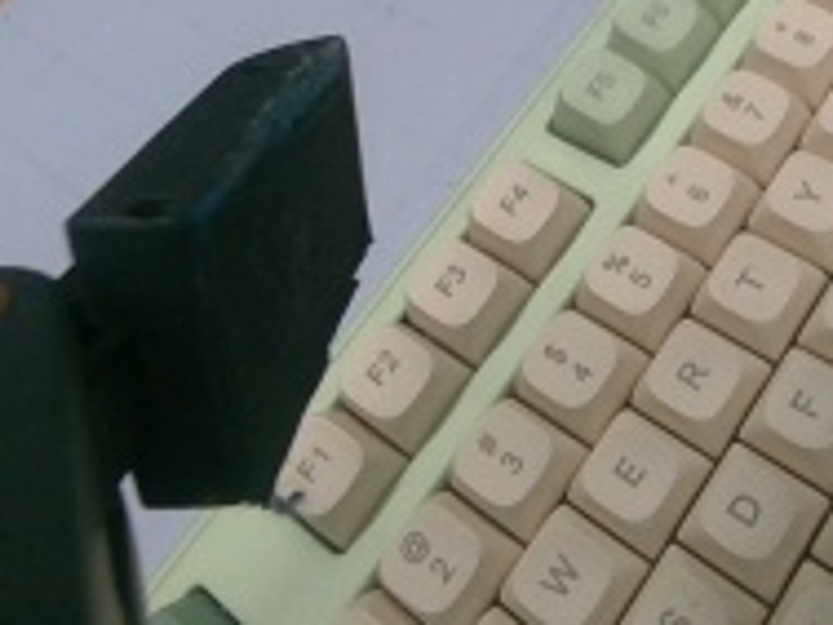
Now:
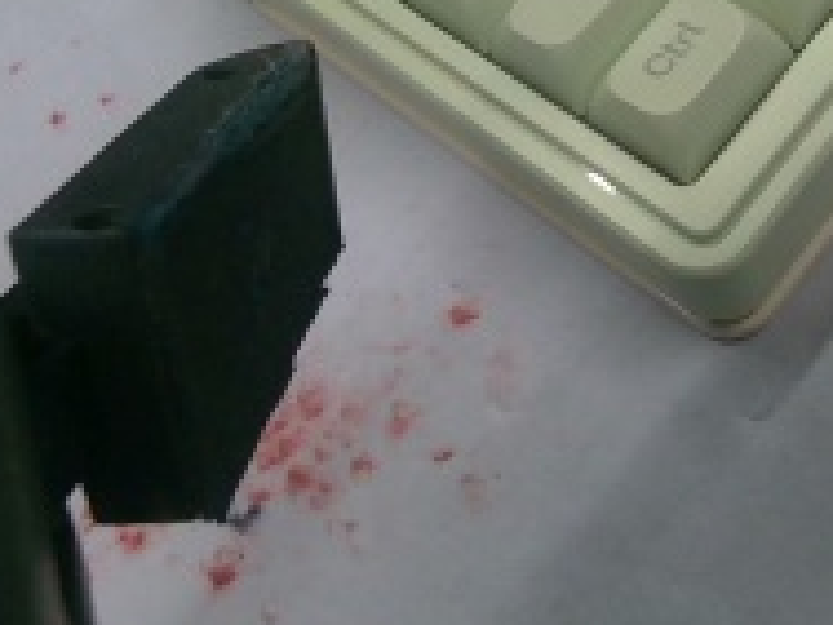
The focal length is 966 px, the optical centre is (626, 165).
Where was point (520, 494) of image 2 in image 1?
out of view
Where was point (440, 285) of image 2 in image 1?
out of view
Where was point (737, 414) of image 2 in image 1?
out of view
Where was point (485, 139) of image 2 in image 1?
out of view
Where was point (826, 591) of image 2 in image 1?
out of view
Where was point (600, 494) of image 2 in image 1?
out of view
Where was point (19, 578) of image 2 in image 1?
on the gripper
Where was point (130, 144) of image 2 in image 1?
on the gripper
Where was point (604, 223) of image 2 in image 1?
out of view
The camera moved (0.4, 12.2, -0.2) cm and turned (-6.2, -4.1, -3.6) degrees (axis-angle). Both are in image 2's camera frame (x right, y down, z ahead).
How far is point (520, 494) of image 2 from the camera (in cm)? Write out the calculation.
Same point in image 1: out of view, so can't triangulate
Estimated depth ≈ 13.1 cm
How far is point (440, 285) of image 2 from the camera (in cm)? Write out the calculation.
Same point in image 1: out of view, so can't triangulate
Estimated depth ≈ 15.0 cm
